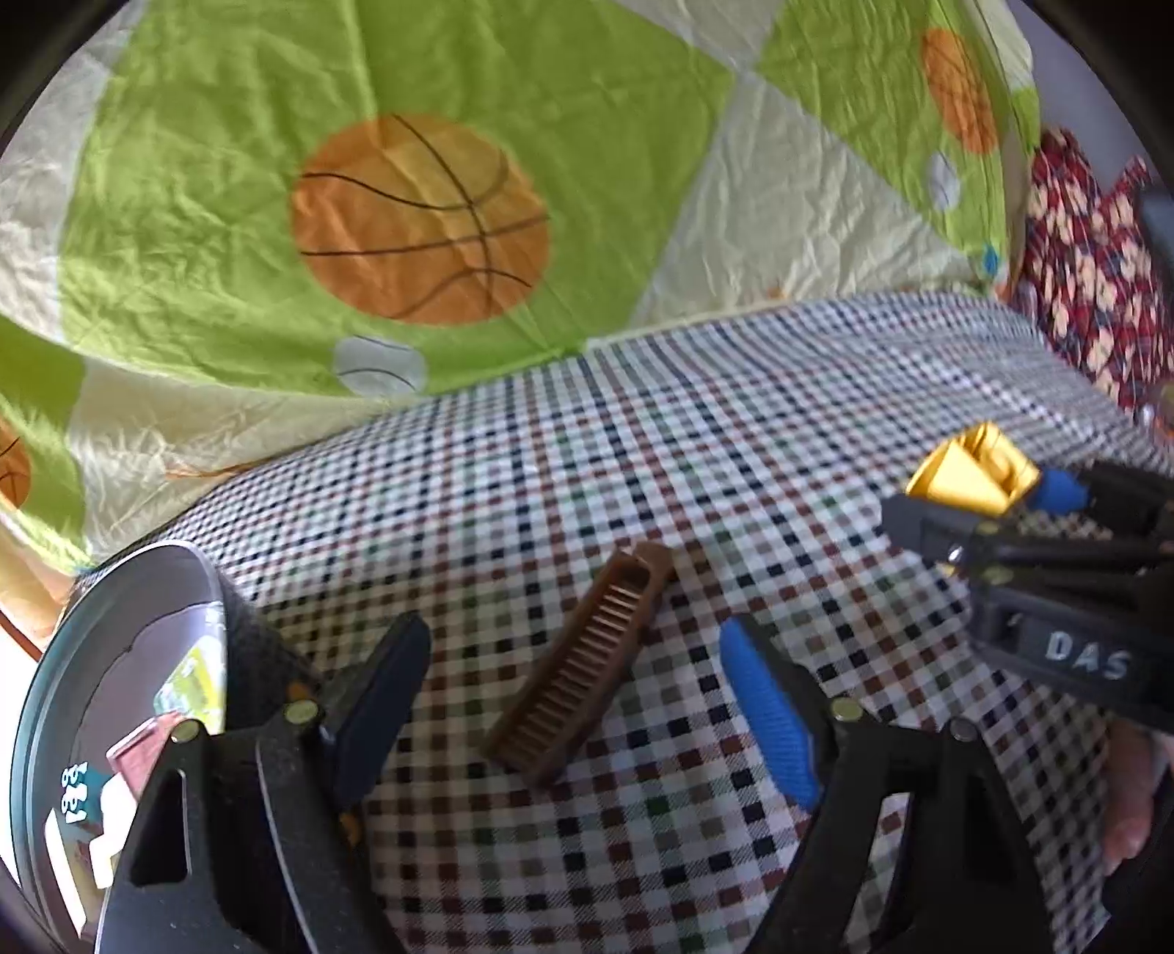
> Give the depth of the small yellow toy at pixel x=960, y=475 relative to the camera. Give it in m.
0.102
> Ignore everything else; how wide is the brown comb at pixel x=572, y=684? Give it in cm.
2.6
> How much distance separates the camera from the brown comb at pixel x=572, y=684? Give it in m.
0.137
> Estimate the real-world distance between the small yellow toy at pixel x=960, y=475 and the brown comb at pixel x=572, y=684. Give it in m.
0.144
